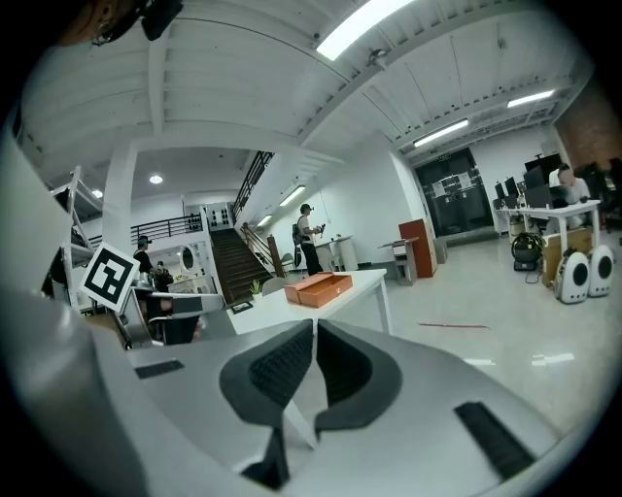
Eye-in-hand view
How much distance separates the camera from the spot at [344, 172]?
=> ~3.175 m
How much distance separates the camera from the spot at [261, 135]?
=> ~1.819 m
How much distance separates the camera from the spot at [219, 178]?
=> ~6.627 m
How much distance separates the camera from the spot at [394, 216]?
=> ~2.563 m
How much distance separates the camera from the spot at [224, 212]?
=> ~7.710 m
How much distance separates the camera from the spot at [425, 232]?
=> ~2.150 m
